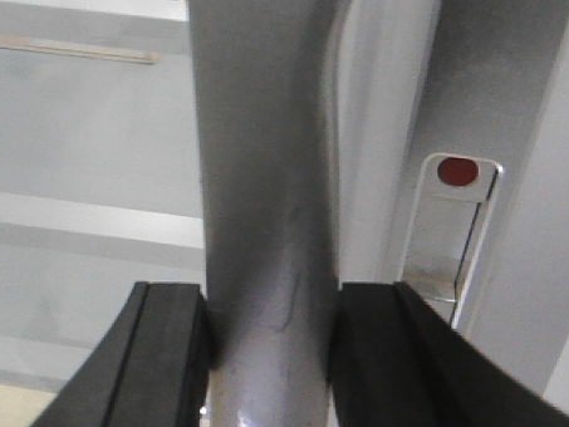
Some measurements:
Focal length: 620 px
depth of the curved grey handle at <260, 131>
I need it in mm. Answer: 82
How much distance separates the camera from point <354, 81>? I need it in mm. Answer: 224
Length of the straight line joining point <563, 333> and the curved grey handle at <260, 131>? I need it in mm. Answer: 194
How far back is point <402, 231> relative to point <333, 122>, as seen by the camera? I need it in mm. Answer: 146
